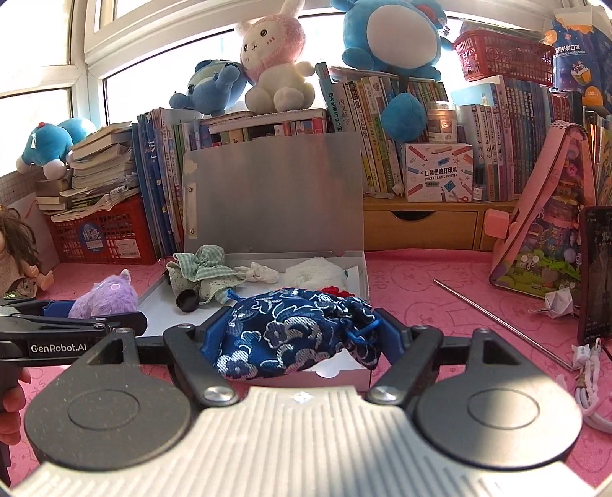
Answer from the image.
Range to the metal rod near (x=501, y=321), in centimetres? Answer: 27.7 cm from the camera.
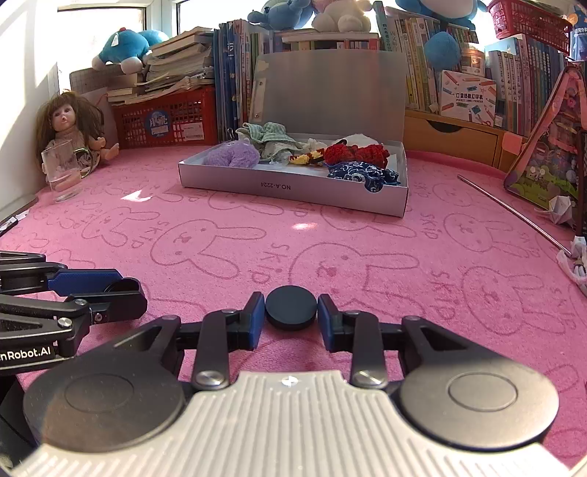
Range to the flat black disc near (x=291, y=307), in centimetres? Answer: 15.1 cm from the camera.
